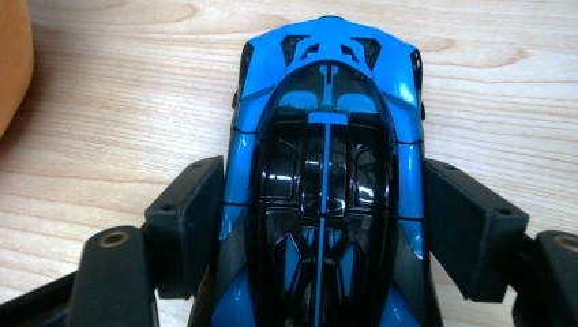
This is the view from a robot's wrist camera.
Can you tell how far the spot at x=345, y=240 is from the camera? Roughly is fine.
Estimated at 0.08 metres.
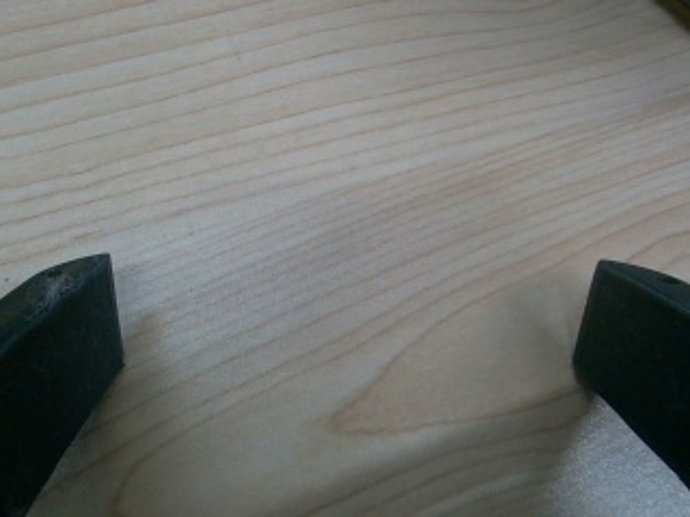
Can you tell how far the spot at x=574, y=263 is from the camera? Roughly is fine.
Estimated at 0.11 metres.
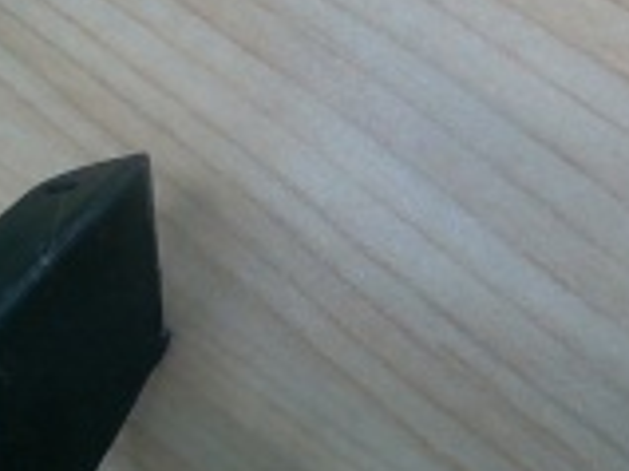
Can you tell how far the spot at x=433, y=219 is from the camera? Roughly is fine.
Estimated at 0.11 metres.
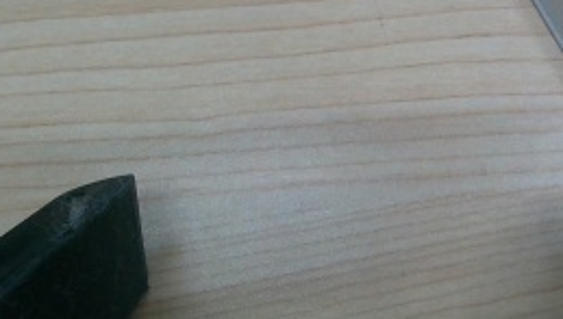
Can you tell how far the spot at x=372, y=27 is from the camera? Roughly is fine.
Estimated at 0.13 metres.
